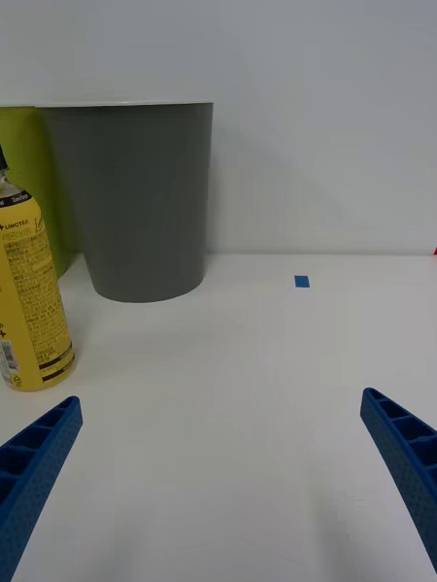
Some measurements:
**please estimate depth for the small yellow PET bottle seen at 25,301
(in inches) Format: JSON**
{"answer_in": 12}

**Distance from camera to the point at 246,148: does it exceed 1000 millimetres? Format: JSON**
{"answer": false}

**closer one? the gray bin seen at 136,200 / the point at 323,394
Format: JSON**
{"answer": "point at 323,394"}

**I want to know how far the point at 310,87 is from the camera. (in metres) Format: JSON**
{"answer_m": 0.52}

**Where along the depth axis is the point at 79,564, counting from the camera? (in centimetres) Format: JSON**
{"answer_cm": 21}

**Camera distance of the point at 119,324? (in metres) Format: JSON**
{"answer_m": 0.44}

